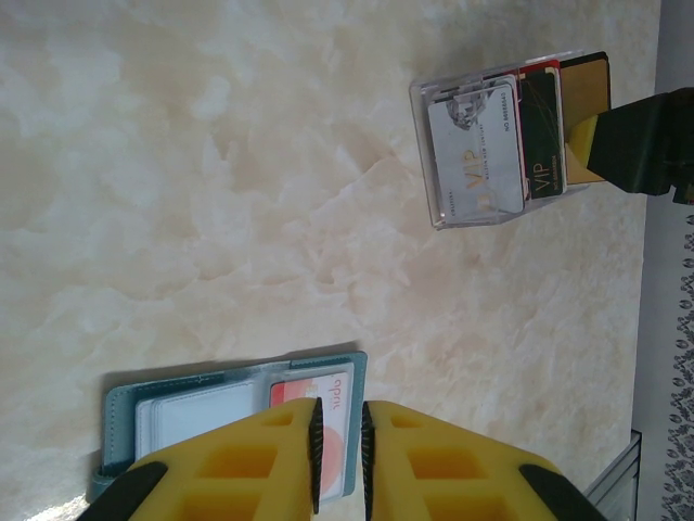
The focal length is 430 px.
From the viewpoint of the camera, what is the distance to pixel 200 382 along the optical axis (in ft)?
0.74

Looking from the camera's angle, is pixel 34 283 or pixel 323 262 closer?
pixel 34 283

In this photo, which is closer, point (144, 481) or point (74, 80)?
point (144, 481)

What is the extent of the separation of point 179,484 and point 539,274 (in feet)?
1.43

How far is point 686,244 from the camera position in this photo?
1.900 ft

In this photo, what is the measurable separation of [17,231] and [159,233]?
57 mm

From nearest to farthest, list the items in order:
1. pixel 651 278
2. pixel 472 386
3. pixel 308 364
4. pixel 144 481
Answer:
pixel 144 481
pixel 308 364
pixel 472 386
pixel 651 278

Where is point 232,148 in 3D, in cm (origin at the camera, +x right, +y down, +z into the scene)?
(-5.7, -6.1, 22.6)

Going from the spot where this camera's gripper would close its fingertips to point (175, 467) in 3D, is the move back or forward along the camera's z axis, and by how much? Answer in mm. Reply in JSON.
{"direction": "back", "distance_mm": 32}

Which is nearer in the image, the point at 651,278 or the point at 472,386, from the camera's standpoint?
the point at 472,386

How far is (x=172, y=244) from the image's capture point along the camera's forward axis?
214mm

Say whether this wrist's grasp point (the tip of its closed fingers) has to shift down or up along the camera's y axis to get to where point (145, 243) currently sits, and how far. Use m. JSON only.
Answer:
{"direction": "up", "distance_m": 0.044}

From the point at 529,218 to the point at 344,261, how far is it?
22.5 cm

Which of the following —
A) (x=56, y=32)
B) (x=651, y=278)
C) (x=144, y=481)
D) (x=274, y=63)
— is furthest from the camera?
(x=651, y=278)

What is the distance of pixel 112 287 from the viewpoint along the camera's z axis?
19.9 cm

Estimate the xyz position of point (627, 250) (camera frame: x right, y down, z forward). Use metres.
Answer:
(0.382, -0.019, 0.561)

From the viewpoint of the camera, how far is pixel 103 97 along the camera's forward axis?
0.19 m

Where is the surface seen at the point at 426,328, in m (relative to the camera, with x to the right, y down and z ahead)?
(0.068, 0.050, 0.336)

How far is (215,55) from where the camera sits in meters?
0.21

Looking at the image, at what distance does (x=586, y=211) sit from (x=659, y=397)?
1.220ft

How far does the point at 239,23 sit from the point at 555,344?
44.1 centimetres

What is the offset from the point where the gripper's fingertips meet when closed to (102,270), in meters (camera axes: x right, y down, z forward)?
(-0.111, -0.031, 0.102)

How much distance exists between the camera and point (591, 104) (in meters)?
0.30

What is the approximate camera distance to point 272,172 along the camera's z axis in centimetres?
24.2

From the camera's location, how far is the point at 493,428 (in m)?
0.41

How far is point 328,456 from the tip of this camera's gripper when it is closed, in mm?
203

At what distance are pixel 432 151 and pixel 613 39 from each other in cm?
32.4
